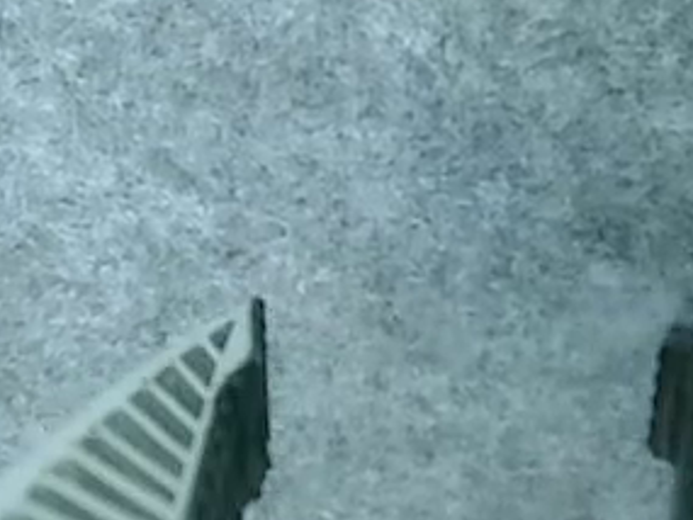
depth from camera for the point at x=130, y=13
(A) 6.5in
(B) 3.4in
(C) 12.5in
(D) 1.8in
A

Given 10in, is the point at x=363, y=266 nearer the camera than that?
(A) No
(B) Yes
B

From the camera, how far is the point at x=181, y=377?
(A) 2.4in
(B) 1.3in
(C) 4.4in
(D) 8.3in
C

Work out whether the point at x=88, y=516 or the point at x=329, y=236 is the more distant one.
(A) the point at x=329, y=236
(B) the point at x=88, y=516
A

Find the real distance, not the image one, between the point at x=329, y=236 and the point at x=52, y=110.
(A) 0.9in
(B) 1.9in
B

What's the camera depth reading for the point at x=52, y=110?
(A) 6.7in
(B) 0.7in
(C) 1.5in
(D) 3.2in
A

